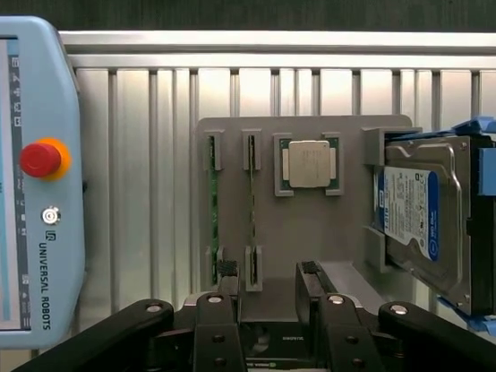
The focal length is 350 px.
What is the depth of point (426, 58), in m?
0.35
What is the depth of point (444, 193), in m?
0.21
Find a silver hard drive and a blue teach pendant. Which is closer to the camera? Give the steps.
Silver hard drive: at (423, 219), depth ≈ 24.0 cm
Blue teach pendant: at (21, 185), depth ≈ 30.9 cm
Comparison: 24.0 < 30.9
Answer: silver hard drive
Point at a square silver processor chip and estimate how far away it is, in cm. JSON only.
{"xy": [308, 163], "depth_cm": 32.6}
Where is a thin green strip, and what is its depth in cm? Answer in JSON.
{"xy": [252, 210], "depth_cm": 33.2}
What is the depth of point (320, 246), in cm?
34.1
